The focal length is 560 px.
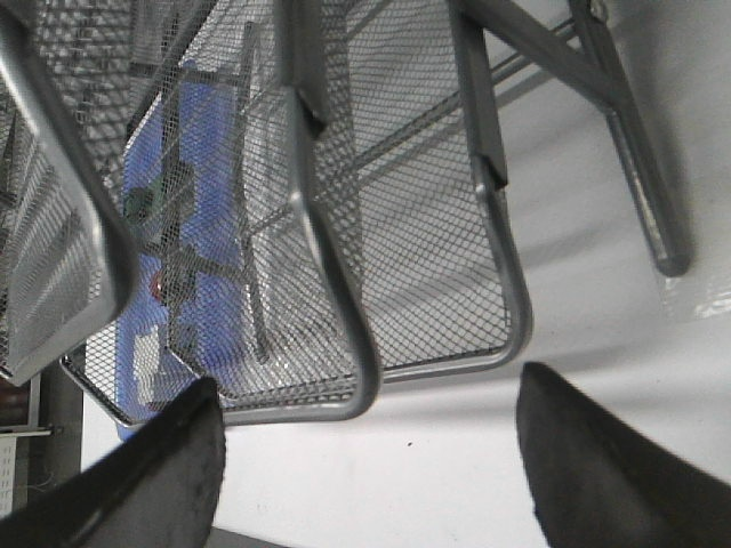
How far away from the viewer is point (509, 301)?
16.4cm

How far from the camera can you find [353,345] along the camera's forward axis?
0.407ft

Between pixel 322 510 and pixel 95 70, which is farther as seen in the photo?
pixel 322 510

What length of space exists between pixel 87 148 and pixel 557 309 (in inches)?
6.82

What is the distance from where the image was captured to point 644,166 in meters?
0.184

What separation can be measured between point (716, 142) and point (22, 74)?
186 millimetres

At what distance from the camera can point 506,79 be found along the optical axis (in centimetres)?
24.5

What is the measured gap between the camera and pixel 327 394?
150mm

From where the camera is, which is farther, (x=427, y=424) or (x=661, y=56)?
(x=427, y=424)

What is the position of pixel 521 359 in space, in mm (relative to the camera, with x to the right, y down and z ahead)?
(64, 40, 227)

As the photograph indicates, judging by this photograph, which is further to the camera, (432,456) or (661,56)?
(432,456)

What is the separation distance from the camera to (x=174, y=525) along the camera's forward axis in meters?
0.089

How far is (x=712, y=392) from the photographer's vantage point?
0.171m

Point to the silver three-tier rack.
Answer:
(423, 228)

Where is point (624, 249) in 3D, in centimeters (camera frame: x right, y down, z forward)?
(9.1, -0.4, 19.7)

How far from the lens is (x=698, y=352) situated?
0.176 metres

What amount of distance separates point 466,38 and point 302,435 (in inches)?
10.60

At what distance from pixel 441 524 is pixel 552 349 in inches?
3.89
